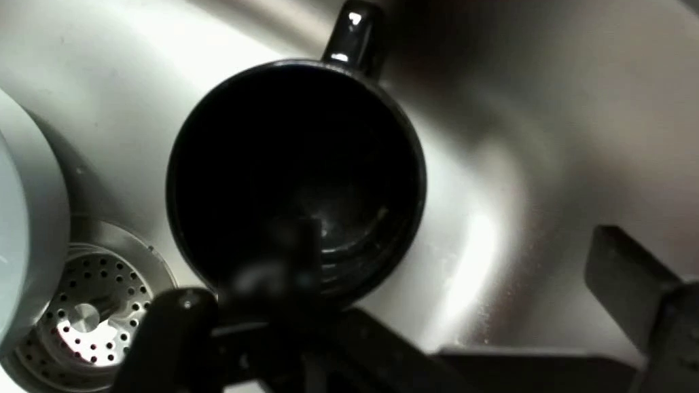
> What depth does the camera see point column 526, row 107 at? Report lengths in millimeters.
It's about 247 mm away.
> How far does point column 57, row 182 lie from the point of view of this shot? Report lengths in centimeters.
Depth: 24 cm.
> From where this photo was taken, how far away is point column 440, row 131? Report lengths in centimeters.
Around 26 cm.
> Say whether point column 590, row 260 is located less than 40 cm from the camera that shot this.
yep
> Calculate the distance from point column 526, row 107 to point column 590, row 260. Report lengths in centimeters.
Estimated: 11 cm.
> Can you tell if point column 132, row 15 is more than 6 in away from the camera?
yep
